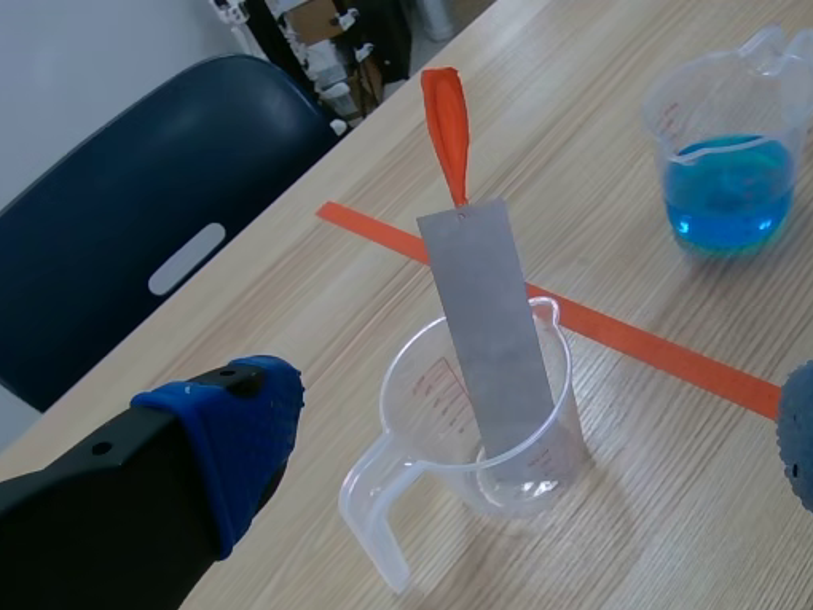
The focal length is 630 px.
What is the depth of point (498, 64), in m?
0.611
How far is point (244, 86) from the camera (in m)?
0.673
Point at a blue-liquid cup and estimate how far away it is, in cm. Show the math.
Position in the image: (727, 115)
Opposite edges: (724, 51), (770, 236)
Apparent size = sqrt((770 - 724)^2 + (236 - 51)^2) = 191 px
Real size ≈ 11.2 cm
Depth = focal length * real size / apparent size = 630 * 11.2 / 191 = 36.9 cm
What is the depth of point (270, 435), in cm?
10.9
